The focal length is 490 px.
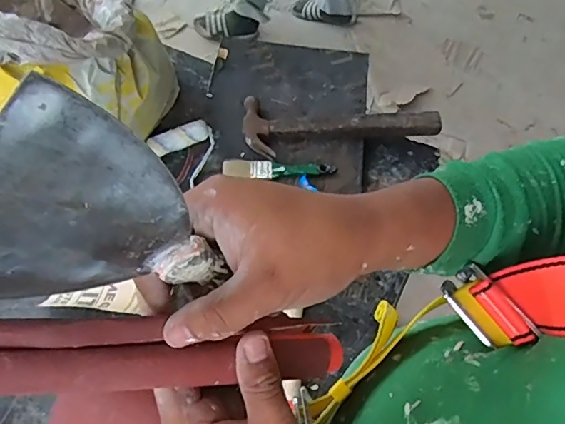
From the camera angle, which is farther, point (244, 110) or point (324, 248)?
point (244, 110)

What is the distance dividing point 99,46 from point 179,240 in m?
0.477

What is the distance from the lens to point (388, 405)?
13.60 inches

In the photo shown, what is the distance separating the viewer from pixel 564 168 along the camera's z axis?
1.118ft

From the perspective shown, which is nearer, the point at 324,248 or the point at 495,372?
the point at 324,248

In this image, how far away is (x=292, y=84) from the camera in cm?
90.4

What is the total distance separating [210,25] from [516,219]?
1.965 meters

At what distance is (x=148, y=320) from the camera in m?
0.250

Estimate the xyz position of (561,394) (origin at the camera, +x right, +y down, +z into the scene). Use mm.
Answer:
(143, 93, 249)

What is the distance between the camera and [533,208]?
0.328 meters

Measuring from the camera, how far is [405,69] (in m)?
2.176

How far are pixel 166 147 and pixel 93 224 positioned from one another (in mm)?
647

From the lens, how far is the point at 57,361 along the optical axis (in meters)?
0.222

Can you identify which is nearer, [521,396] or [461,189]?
[521,396]

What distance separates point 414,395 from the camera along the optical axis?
336 millimetres

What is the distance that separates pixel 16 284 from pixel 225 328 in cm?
10.4

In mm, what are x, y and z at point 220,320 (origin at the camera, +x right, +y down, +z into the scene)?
(-31, 54, 240)

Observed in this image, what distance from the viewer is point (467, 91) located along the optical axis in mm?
2043

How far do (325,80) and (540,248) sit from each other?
0.646 meters

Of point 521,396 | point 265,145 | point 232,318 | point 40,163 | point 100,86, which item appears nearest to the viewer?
point 40,163

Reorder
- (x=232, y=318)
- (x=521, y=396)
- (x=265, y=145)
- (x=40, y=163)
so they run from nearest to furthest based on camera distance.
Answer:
(x=40, y=163), (x=232, y=318), (x=521, y=396), (x=265, y=145)

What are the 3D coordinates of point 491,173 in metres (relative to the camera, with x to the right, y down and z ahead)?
(0.142, -0.026, 0.329)

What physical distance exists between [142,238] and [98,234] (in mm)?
21
